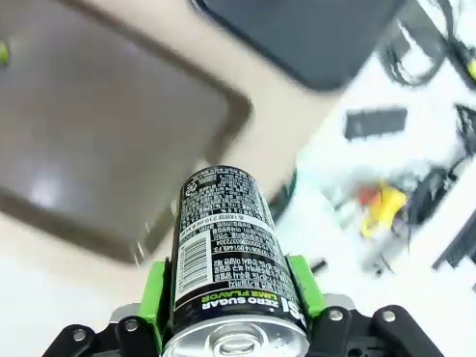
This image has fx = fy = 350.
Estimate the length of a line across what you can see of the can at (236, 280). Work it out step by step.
Actual size ~ 4.4 cm
Edges: (172, 280), (292, 280)
Apparent size = 292 - 172 = 120 px
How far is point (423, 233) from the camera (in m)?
0.798
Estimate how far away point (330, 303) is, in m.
0.113
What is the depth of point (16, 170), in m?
0.390
